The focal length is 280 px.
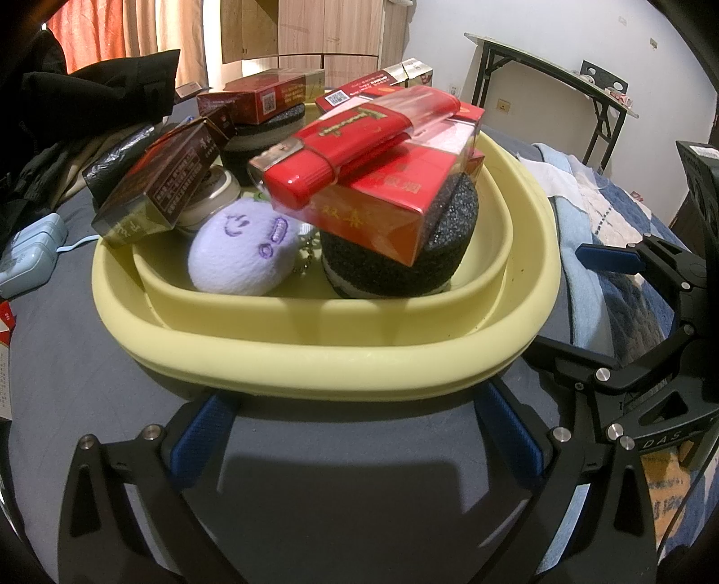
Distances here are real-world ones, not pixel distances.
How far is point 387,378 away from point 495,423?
0.059m

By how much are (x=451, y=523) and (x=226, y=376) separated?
0.372 feet

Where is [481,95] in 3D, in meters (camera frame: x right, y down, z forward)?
(0.803, -1.350, 1.313)

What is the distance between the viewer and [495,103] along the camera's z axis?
1351mm

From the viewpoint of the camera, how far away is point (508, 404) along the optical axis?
0.093 m

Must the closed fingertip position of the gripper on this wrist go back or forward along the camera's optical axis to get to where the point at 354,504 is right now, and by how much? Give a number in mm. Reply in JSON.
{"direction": "back", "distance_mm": 37}

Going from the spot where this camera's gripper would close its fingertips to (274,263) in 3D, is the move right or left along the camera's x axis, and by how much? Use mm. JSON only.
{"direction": "left", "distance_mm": 38}

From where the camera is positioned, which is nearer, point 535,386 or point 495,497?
point 495,497

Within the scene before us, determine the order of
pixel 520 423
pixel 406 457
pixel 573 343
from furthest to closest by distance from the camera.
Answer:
1. pixel 573 343
2. pixel 406 457
3. pixel 520 423

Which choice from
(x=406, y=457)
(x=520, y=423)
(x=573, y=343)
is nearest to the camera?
(x=520, y=423)

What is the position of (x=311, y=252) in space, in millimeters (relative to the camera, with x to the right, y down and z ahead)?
(-28, -27, 154)

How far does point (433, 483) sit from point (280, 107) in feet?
0.765

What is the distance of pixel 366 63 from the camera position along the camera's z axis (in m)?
1.141

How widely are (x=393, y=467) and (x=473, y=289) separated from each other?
0.086m

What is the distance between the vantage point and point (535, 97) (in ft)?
3.882

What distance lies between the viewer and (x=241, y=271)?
0.369ft

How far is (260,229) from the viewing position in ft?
0.389

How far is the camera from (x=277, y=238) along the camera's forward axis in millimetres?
121

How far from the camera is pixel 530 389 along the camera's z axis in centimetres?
12.9

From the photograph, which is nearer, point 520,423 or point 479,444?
point 520,423

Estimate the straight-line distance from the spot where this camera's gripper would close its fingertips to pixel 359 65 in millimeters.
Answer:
1729

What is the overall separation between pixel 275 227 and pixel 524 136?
2.092 meters

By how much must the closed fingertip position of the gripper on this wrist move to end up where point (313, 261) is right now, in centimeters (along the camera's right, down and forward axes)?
(-2.6, -5.6, 2.0)

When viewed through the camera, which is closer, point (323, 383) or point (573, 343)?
point (323, 383)

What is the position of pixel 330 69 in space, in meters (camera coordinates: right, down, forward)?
(-0.178, -1.375, 1.209)

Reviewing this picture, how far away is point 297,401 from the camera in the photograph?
120 millimetres

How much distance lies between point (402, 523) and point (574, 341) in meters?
0.159
